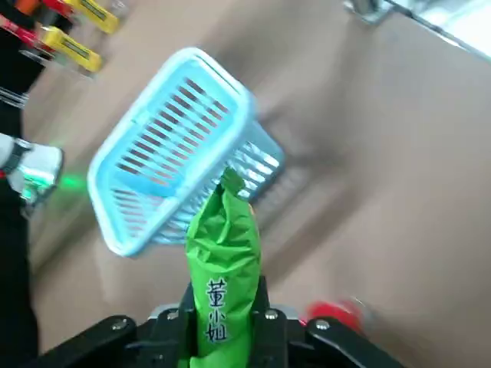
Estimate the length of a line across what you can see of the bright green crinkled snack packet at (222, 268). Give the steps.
Real size ≈ 2.9 cm
Edges: (189, 268), (259, 268)
Apparent size = 259 − 189 = 70 px
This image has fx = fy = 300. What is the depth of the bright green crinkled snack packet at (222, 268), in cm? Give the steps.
Depth = focal length × real size / apparent size = 300 × 2.9 / 70 = 12.4 cm
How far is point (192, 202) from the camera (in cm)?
46.0
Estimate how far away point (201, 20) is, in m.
0.796
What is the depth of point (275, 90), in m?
0.593
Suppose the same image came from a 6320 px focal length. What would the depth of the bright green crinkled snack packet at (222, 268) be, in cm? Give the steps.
Depth = focal length × real size / apparent size = 6320 × 2.9 / 70 = 261.8 cm
